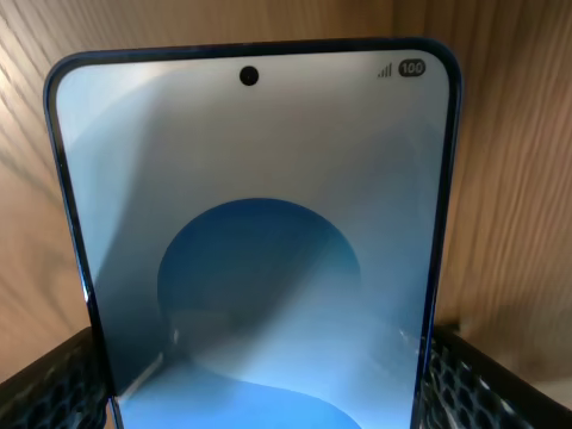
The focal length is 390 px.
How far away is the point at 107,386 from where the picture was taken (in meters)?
0.089

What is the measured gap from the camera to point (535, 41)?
199mm

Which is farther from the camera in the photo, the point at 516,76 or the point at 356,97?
the point at 516,76

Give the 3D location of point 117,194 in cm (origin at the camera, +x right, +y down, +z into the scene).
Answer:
(-3.3, -0.4, 7.4)

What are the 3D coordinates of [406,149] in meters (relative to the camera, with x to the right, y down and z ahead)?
(0.022, -0.012, 0.073)

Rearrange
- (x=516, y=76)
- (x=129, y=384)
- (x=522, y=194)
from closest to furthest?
(x=129, y=384), (x=516, y=76), (x=522, y=194)

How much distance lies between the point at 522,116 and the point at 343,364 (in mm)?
204

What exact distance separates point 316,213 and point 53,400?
6.1cm

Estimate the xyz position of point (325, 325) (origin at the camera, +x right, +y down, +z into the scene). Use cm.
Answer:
(0.8, 2.4, 8.5)

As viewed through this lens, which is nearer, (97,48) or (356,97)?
(356,97)

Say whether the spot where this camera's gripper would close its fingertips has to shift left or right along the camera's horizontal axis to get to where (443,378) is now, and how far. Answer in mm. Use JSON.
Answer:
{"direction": "right", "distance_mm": 39}

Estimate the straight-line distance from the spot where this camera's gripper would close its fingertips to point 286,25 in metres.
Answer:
0.142

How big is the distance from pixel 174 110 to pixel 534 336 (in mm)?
469

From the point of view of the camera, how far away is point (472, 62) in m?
0.201

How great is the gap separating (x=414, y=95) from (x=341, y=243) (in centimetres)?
3.0

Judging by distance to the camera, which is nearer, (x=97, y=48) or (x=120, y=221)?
(x=120, y=221)

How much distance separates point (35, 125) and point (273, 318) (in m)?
0.169

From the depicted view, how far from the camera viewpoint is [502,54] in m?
0.200

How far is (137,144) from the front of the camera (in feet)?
0.231

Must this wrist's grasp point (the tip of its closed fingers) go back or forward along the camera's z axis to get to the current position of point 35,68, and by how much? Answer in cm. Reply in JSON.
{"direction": "forward", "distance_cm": 7.0}

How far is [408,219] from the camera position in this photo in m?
0.077

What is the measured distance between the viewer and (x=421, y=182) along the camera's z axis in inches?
2.95

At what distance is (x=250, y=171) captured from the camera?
0.240ft

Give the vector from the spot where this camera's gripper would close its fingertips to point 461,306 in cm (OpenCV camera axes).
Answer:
(16.3, 4.8, 25.9)

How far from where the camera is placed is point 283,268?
81 millimetres

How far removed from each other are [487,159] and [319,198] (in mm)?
208

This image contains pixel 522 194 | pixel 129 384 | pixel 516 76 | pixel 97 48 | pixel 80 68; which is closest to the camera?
pixel 80 68
